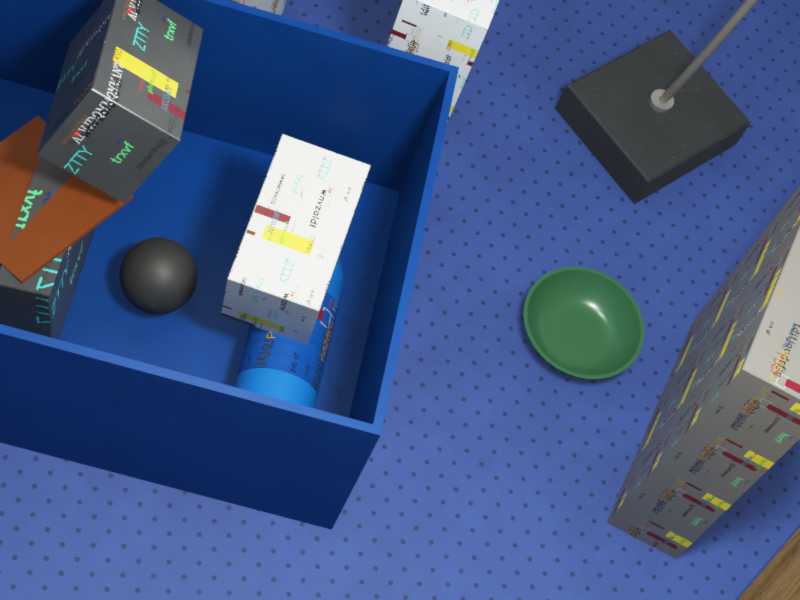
1. Do you think the bowl seen at (583, 323) or the box seen at (122, 95) is closer to the camera?
(1) the box
(2) the bowl
(1) the box
2. what is distance of the tile seen at (53, 218) to the camera
(1) 15ft
(2) 8ft
(3) 4ft
(3) 4ft
3. What is the depth value of point (172, 372)?
(1) 4ft
(2) 6ft
(1) 4ft
